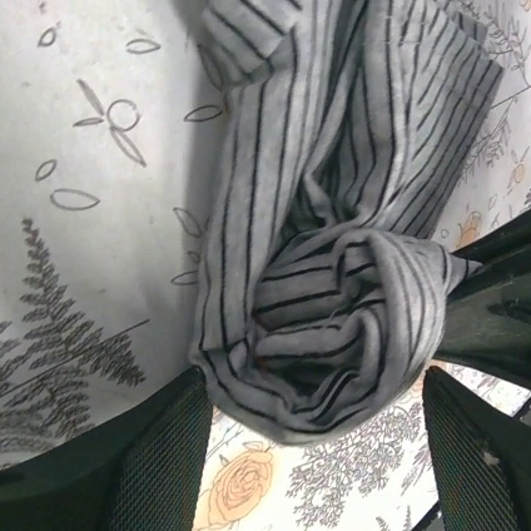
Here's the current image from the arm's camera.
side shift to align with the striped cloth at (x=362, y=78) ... Right by 1 centimetre.
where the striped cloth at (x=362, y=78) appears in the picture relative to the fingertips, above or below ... Above.
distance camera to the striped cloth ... 15 centimetres.
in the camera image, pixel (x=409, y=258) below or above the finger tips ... Above.
